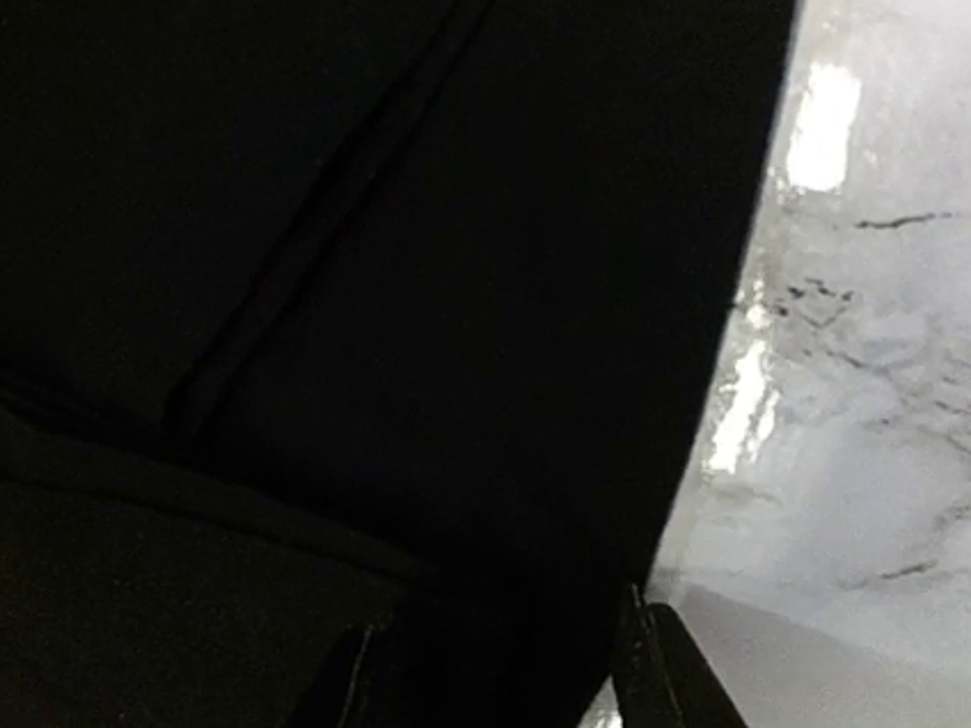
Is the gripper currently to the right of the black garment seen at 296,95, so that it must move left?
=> Yep.
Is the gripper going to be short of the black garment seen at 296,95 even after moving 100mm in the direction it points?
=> Nope.
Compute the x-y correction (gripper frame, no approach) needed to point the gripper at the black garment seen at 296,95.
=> 29mm left, then 59mm up.
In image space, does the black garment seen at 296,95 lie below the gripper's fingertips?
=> Nope.
